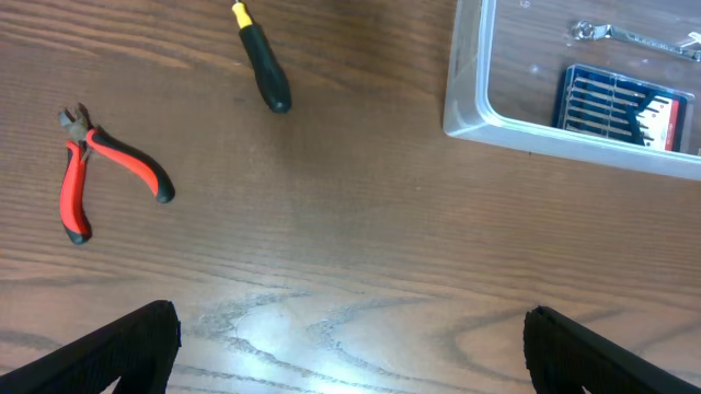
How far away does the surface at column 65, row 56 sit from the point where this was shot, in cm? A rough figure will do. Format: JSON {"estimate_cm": 29}
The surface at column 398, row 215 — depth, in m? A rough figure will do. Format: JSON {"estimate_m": 0.32}
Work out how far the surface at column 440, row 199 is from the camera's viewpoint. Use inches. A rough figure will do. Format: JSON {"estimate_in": 13}
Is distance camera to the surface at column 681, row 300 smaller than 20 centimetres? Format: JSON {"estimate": false}
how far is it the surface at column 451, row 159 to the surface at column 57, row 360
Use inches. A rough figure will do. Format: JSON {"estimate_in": 12}
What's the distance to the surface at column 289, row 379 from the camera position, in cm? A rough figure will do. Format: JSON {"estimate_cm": 30}
